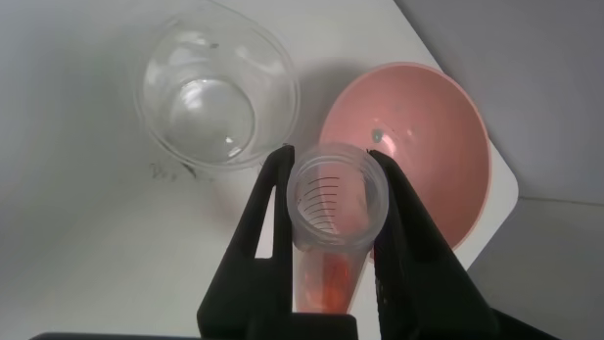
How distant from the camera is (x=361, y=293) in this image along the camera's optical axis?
301 mm

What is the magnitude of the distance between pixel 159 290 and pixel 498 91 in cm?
34.6

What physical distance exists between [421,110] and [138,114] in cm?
22.9

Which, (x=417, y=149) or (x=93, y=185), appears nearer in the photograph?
(x=93, y=185)

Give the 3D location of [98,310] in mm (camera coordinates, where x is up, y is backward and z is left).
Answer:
(-103, -231, 150)

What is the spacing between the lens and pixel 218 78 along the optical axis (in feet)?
0.847

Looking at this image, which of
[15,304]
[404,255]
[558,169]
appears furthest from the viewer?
[558,169]

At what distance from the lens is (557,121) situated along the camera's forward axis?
10.91 inches

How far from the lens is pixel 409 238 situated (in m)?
0.085

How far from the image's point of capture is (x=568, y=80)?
0.812ft

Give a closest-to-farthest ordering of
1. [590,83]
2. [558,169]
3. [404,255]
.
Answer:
[404,255] → [590,83] → [558,169]

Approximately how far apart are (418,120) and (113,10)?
259 mm

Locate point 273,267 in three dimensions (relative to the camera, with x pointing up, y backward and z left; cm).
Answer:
(-2.4, -7.7, 0.7)

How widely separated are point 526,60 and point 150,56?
301mm

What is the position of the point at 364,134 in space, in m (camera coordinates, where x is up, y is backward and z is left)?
(0.032, -0.289, -0.057)

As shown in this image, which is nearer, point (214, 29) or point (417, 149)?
point (214, 29)

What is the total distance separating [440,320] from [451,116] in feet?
0.760

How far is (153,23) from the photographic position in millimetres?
243

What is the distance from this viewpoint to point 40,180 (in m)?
0.221

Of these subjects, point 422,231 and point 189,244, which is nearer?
point 422,231

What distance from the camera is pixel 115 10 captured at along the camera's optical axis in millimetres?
235

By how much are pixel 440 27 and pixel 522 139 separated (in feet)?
0.463

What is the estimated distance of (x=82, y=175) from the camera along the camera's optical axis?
229 millimetres
